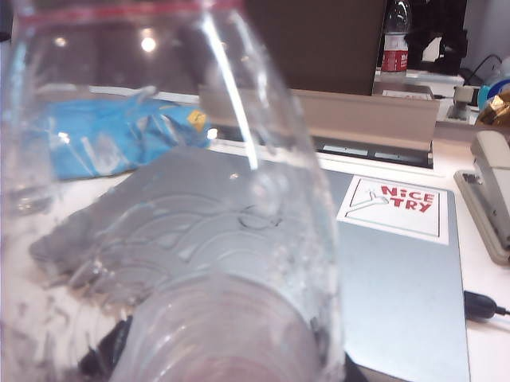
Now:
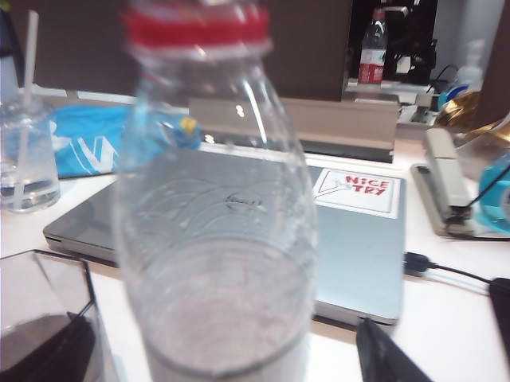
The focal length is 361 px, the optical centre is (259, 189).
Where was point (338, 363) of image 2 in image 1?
out of view
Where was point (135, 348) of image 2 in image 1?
out of view
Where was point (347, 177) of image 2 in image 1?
[383, 188]
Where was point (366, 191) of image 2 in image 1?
[407, 206]
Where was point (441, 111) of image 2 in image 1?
[485, 107]
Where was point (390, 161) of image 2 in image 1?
[431, 166]
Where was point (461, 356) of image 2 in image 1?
out of view
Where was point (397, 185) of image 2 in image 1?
[444, 198]
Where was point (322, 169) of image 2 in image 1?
[352, 176]
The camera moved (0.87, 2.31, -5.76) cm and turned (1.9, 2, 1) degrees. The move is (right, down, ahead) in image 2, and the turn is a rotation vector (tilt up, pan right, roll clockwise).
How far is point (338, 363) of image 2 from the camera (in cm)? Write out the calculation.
Match in image 1: out of view, so can't triangulate
Depth ≈ 24.3 cm
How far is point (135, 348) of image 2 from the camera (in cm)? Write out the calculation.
Match in image 1: out of view, so can't triangulate
Depth ≈ 25.5 cm
